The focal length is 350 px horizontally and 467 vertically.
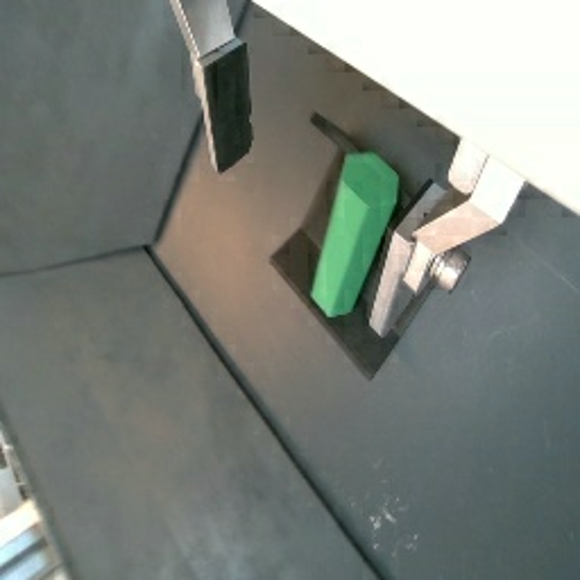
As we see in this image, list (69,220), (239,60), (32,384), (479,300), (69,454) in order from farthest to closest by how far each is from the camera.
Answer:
(69,220) → (32,384) → (69,454) → (479,300) → (239,60)

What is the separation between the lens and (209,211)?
40.0 cm

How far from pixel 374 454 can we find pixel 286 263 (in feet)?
0.514

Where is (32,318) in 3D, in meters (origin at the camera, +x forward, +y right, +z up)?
(0.411, -0.294, -0.025)

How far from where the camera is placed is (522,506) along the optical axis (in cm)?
27.3

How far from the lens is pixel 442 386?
0.967 feet

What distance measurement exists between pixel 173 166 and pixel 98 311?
157 mm

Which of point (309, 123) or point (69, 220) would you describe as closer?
point (309, 123)

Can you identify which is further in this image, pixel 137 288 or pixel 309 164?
pixel 137 288

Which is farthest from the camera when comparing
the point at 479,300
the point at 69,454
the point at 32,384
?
the point at 32,384

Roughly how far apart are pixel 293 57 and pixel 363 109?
3.22 inches

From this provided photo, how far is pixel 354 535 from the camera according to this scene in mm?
346

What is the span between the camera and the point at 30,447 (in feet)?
1.182

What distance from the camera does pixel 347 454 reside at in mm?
343

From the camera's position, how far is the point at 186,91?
37.4 cm

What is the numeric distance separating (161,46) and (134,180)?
4.51 inches

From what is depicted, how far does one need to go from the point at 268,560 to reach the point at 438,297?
0.238 metres

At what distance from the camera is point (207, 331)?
41.7cm

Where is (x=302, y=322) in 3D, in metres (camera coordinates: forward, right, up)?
(0.355, 0.019, -0.025)

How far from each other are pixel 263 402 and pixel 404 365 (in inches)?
6.09

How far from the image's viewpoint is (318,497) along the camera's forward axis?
1.156 ft

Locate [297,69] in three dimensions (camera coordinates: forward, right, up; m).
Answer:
(0.334, 0.014, 0.157)
